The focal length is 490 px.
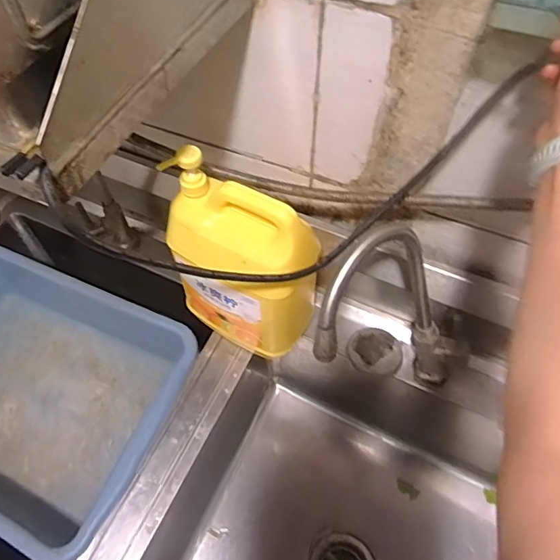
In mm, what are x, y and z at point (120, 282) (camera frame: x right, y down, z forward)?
(-374, 4, 1101)

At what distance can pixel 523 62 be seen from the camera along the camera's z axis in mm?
454

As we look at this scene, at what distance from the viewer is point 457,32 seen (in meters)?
0.463

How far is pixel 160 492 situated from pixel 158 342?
324mm

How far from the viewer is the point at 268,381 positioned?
968 mm

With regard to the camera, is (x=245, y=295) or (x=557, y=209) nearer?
(x=557, y=209)

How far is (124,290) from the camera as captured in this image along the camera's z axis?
1.110 m

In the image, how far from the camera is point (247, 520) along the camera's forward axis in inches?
35.62

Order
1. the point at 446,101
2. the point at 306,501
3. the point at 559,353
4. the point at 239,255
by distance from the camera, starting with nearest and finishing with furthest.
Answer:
the point at 559,353 → the point at 446,101 → the point at 239,255 → the point at 306,501

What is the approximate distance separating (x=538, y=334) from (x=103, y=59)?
0.345m

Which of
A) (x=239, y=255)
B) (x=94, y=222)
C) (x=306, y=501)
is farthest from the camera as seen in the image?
(x=306, y=501)

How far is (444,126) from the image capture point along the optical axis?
546mm

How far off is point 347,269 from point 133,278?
747mm

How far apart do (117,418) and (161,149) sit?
19.82 inches

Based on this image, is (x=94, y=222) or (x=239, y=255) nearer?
(x=239, y=255)

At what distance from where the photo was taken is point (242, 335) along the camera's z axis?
72.7cm

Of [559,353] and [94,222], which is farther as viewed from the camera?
[94,222]

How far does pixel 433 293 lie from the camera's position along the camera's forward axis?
0.716 meters

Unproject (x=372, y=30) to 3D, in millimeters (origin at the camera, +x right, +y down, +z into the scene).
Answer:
(98, -271, 525)

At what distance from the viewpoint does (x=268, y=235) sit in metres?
0.563

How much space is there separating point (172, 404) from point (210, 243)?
0.916 ft

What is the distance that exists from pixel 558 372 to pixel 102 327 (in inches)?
32.78

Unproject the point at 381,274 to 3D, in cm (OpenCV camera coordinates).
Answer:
(14.6, -0.9, 72.8)
